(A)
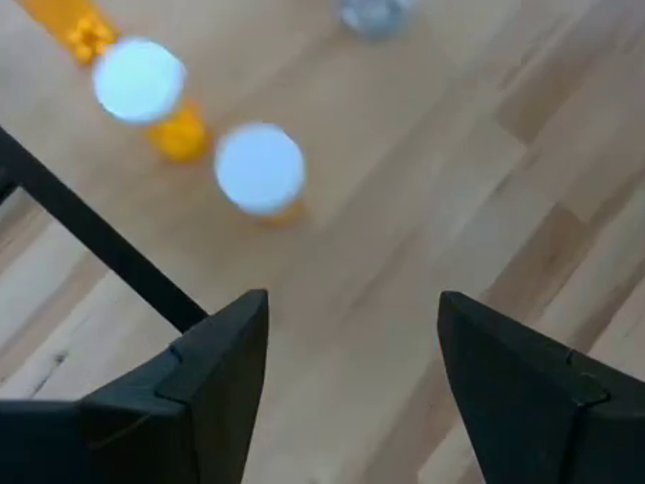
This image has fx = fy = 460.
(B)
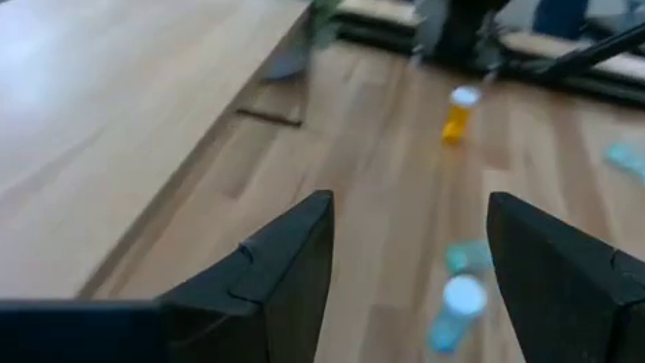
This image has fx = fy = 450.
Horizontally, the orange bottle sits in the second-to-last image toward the left.
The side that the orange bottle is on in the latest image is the right.
